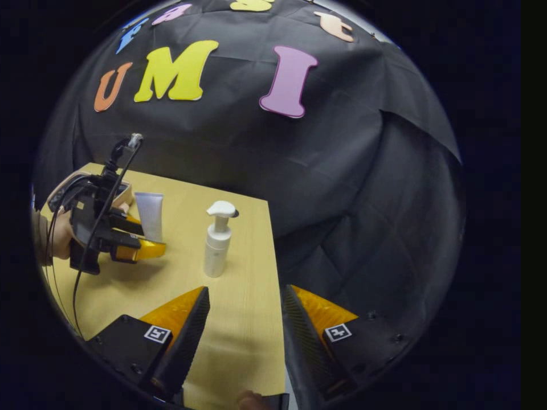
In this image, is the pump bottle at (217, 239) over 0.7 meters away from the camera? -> no
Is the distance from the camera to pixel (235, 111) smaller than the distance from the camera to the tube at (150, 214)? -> no
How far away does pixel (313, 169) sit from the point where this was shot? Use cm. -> 75.8 centimeters
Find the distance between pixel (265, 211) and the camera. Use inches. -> 27.8 inches
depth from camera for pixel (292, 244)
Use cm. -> 98.7 centimeters
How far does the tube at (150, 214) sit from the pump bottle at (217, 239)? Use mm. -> 142 millimeters
